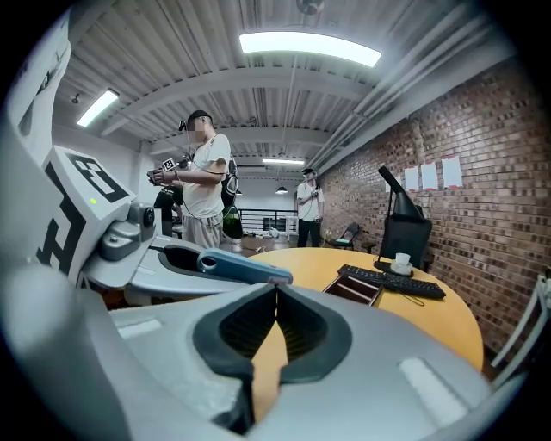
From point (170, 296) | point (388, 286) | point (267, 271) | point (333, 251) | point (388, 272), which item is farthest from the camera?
point (333, 251)

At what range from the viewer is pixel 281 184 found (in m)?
4.72

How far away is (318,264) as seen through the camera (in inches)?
25.27

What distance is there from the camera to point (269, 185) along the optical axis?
4708 mm

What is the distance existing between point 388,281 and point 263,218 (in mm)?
4466

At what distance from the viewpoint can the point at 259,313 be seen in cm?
8.1

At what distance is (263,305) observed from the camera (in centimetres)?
8.5

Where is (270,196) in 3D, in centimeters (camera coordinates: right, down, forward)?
(-24.3, -82.0, 478.1)

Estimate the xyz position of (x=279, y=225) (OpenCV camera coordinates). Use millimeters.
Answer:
(77, 239, 4786)

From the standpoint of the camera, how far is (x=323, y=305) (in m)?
0.07

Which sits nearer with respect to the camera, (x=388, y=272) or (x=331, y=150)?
(x=388, y=272)

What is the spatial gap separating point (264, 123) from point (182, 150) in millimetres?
2531

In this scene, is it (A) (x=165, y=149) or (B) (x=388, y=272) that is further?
(A) (x=165, y=149)

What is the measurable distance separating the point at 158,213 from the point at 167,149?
11.869 ft

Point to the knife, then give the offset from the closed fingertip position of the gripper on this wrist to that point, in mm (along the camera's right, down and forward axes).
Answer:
(244,267), offset (-24, -6, 12)

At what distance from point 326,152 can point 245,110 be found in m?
2.27

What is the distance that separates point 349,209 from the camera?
2773 millimetres

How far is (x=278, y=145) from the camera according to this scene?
3671mm

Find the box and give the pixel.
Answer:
[355,289]
